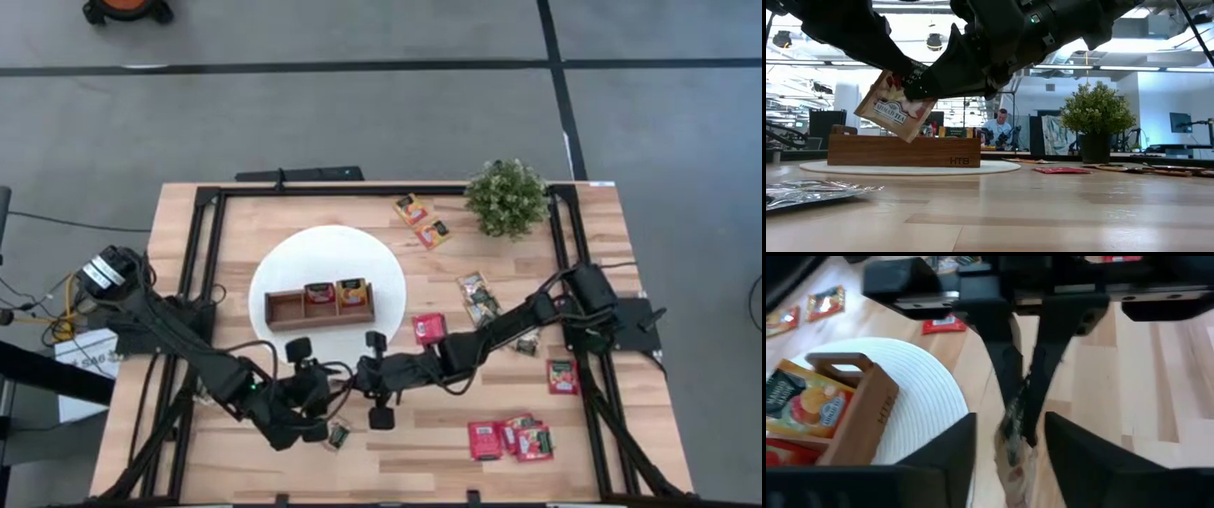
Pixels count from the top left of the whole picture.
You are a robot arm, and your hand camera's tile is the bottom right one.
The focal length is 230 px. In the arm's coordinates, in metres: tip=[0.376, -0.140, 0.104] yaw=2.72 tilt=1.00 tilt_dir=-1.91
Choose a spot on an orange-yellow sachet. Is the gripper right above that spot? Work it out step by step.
Orange-yellow sachet: pixel (814, 407)
Spot straight below the gripper: (1012, 427)
Gap right in the picture ≈ -0.194 m
Gap up in the picture ≈ 0.063 m
Picture right, in the arm's axes = (cos(yaw), sin(yaw)) = (cos(2.72), sin(2.72)) = (-0.912, 0.409)
Picture up, in the arm's axes = (-sin(yaw), cos(yaw)) = (-0.409, -0.912)
Move = gap right × picture right + gap up × picture up = -0.194 × (-0.912, 0.409) + 0.063 × (-0.409, -0.912) = (0.151, -0.137) m
New position = tip + move = (0.376, -0.140) + (0.151, -0.137) = (0.527, -0.277) m
Distance to move = √(0.151² + (-0.137)²) = 0.204 m
Lined up (within 0.02 m)? 0.204 ≥ 0.02, so no
